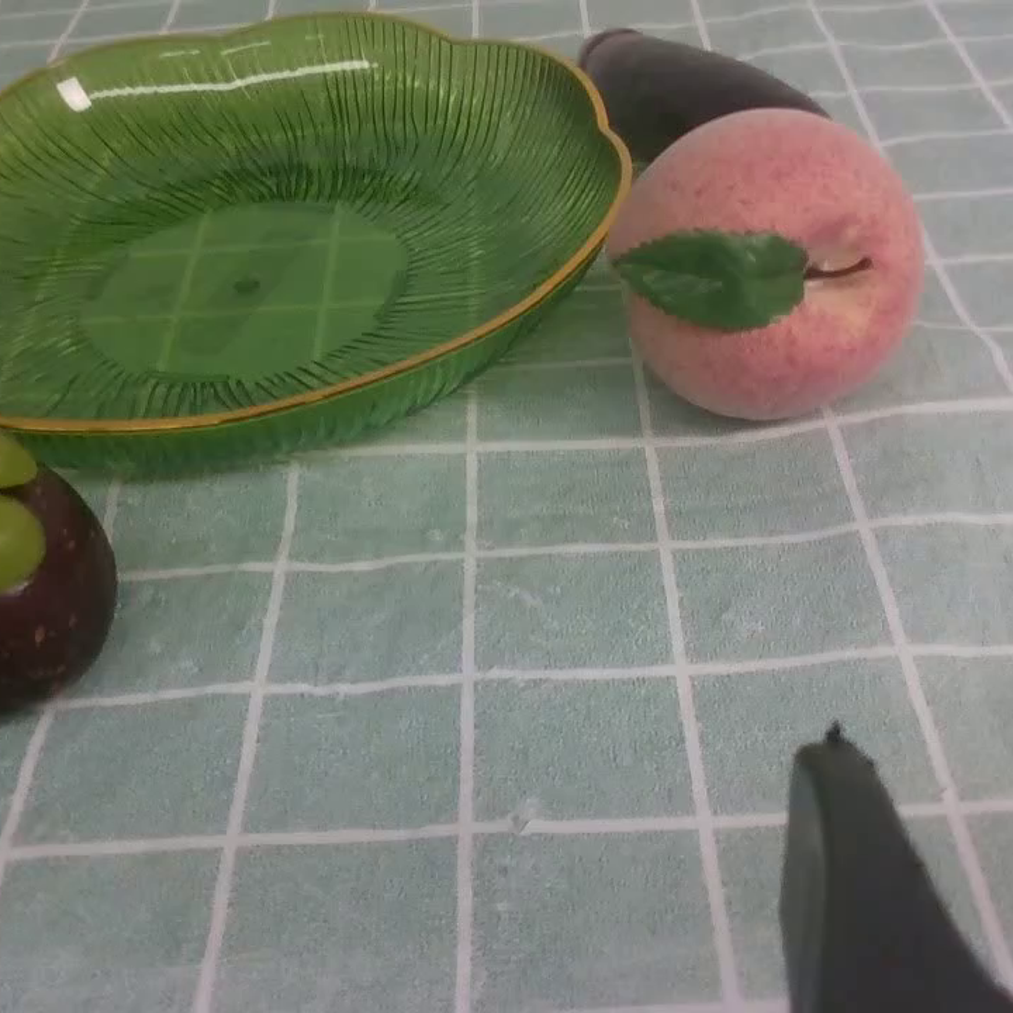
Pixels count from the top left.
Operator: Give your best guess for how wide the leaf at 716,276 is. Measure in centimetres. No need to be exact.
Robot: Just about 2 cm.
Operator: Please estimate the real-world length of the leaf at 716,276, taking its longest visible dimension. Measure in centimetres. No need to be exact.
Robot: It comes to about 4 cm.
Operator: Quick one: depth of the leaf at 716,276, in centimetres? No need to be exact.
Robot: That's 31 cm.
